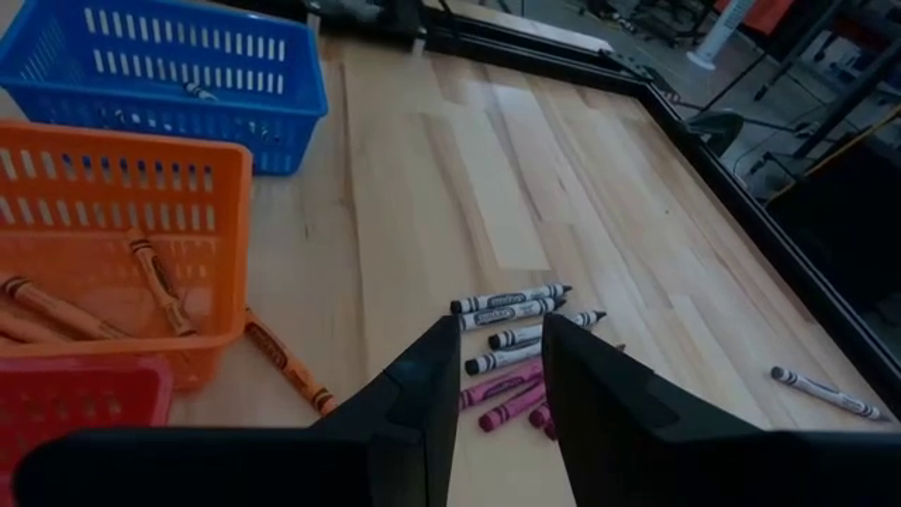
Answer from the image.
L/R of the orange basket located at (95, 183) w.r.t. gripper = Left.
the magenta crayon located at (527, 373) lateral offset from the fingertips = 2.8 cm right.
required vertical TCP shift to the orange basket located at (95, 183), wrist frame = 1.2 cm up.
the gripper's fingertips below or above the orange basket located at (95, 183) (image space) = Below.
